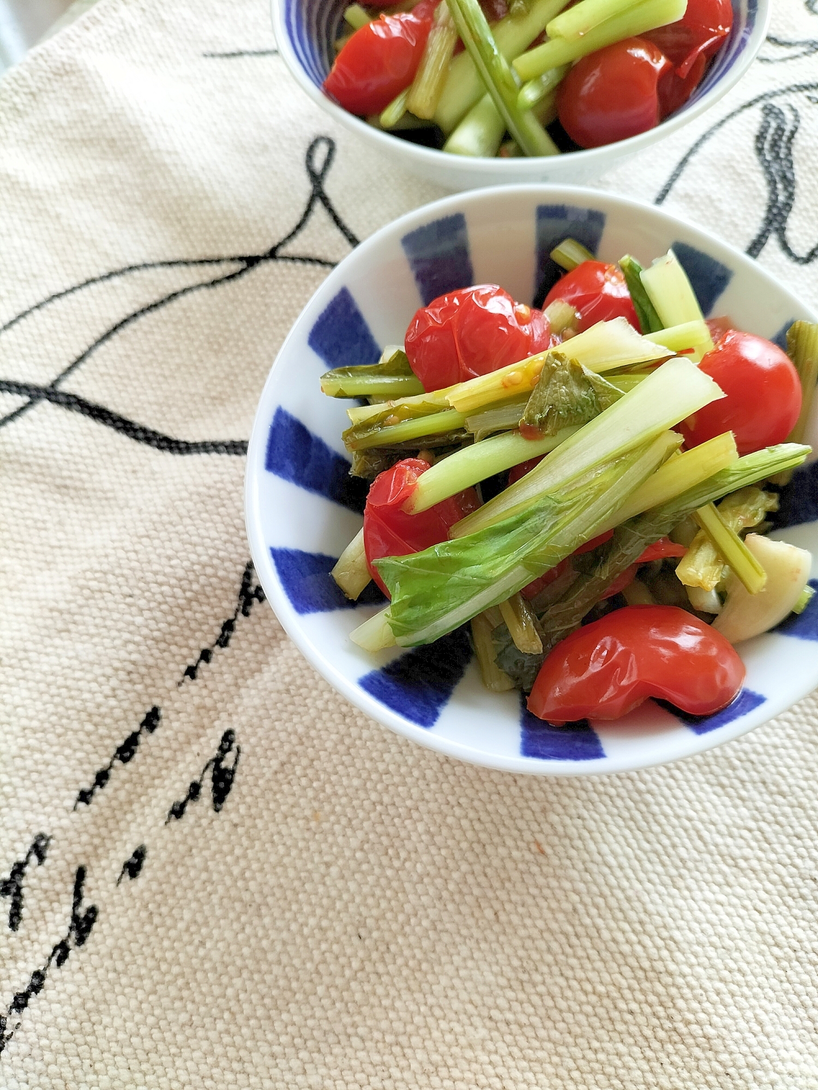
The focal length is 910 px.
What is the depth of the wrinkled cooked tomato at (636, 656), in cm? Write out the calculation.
Endpoints: (534, 682), (746, 671)
Actual size ≈ 3.5 cm
Size in pixels = √((746 - 534)² + (682 - 671)²) = 212 px
Depth = focal length · actual size / size in pixels = 910 · 3.5 / 212 = 15.0 cm
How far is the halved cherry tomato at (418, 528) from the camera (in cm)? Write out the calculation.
Endpoints: (471, 487), (376, 583)
Actual size ≈ 2.4 cm
Size in pixels = √((471 - 376)² + (583 - 487)²) = 135 px
Depth = focal length · actual size / size in pixels = 910 · 2.4 / 135 = 16.2 cm
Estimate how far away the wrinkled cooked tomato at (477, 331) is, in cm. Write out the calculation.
Endpoints: (409, 364), (542, 312)
Actual size ≈ 2.6 cm
Size in pixels = √((542 - 409)² + (364 - 312)²) = 143 px
Depth = focal length · actual size / size in pixels = 910 · 2.6 / 143 = 16.5 cm
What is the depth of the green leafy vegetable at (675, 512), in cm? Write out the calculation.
Endpoints: (544, 635), (802, 444)
Actual size ≈ 5.5 cm
Size in pixels = √((802 - 544)² + (635 - 444)²) = 321 px
Depth = focal length · actual size / size in pixels = 910 · 5.5 / 321 = 15.6 cm
